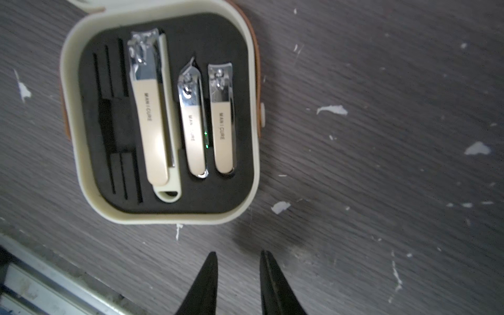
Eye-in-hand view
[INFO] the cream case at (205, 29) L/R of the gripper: Left.
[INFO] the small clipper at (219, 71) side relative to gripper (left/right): Left.
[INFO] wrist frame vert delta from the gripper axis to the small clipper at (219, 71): Up 84 mm.
